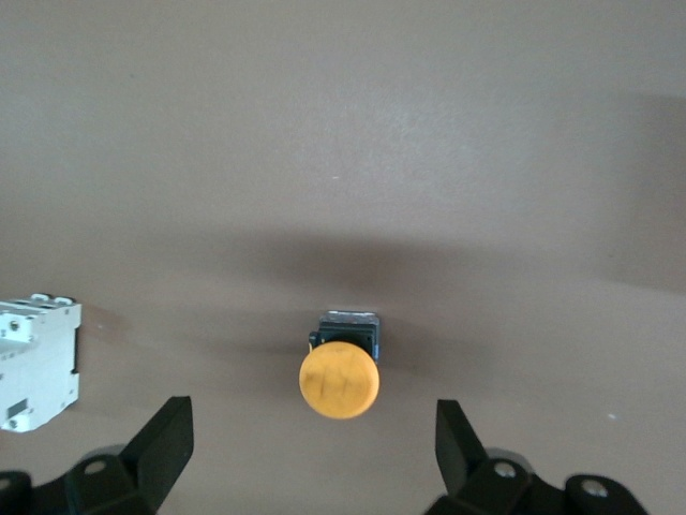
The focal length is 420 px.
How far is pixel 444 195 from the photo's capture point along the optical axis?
259mm

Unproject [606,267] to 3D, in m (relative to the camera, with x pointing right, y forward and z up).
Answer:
(0.163, 0.258, -0.005)

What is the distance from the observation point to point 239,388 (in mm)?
289

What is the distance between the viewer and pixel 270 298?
0.277 metres

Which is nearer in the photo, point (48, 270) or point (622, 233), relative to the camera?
point (622, 233)

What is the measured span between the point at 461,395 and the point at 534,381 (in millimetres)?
48

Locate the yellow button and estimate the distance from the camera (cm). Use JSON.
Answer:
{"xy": [339, 380], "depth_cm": 19.9}

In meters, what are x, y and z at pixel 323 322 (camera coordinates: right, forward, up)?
(-0.013, 0.248, -0.038)

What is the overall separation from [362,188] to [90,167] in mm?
182

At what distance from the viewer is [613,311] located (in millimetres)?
261

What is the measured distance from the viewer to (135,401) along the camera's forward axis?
0.296m

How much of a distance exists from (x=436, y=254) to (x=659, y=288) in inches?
5.53

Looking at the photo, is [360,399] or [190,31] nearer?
[360,399]

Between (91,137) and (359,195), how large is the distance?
18.1cm

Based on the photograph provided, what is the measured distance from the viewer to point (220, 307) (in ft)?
0.921

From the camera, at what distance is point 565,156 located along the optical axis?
25.0cm

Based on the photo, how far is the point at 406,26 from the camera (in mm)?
247
